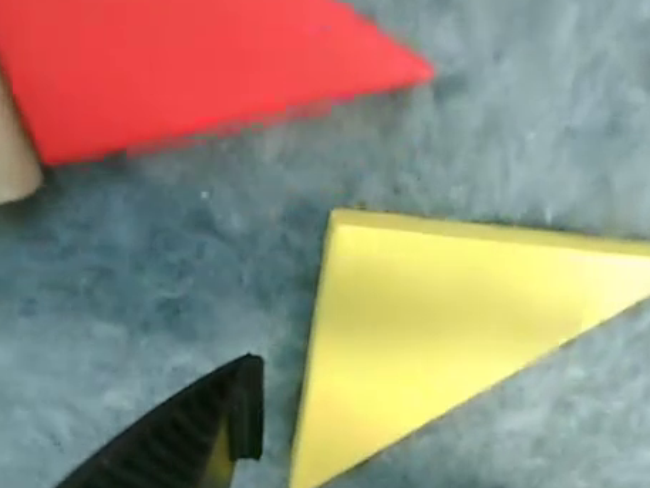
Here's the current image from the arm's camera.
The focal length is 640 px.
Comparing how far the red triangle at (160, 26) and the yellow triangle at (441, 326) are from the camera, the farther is the yellow triangle.
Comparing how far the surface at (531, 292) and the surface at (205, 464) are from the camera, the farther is the surface at (531, 292).
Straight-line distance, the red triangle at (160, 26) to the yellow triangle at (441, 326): 7.3 cm.
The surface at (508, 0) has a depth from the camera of 10.8 cm.
